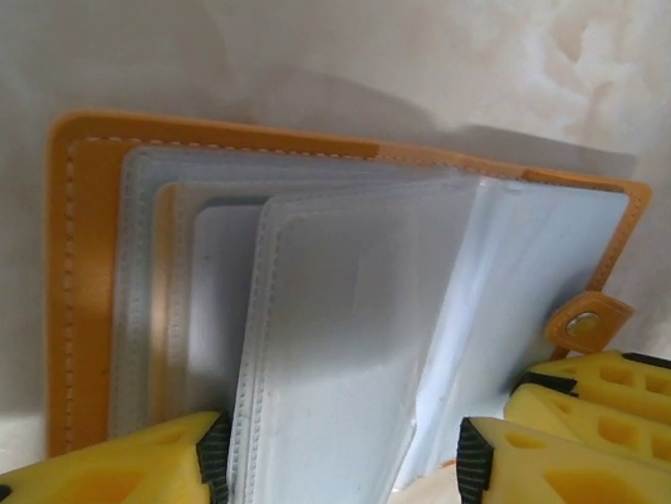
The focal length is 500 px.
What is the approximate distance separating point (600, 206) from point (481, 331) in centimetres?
4.7

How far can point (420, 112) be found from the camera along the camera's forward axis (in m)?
0.108

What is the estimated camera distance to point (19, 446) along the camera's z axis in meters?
0.095

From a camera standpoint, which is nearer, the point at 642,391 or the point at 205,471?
the point at 205,471

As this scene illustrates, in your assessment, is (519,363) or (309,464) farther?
(519,363)

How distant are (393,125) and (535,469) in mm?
71

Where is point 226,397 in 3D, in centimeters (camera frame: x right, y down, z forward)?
(-2.0, 2.6, 8.9)

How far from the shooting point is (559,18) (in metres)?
0.116

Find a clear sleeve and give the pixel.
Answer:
(351, 292)

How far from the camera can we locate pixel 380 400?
0.365ft

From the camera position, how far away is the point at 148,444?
0.076 meters

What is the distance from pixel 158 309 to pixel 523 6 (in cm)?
10.0

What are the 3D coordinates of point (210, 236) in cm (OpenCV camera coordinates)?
(-1.9, -0.2, 7.6)

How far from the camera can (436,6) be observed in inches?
3.91

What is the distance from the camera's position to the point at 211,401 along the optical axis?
0.289 feet

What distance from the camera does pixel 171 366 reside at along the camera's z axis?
0.085 m

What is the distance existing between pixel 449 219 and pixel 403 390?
0.139 ft

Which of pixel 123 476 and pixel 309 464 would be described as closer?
pixel 123 476
